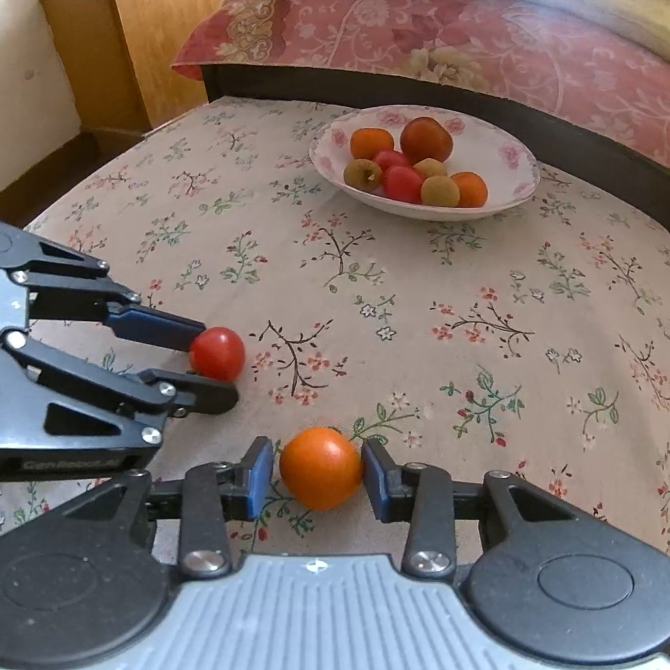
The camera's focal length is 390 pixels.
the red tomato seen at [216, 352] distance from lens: 7.2 inches
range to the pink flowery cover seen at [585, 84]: 8.2 inches
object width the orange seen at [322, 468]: 1.1 inches
